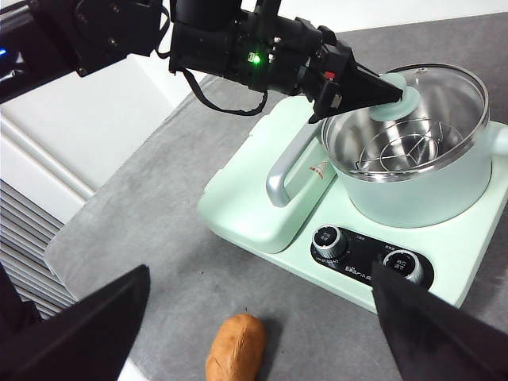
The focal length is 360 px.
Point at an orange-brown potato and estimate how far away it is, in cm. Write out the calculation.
Pixel: (236, 346)
Edge pixels: (210, 347), (265, 347)
Span in pixels = 265 − 210 = 55 px
Actual span ≈ 6.4 cm
Distance from the camera = focal length × actual span / span in pixels = 360 × 6.4 / 55 = 41.9 cm
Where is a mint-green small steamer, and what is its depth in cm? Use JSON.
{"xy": [421, 186], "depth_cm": 32.5}
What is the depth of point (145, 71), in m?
1.584
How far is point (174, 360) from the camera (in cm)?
47.6
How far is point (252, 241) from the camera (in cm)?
44.2
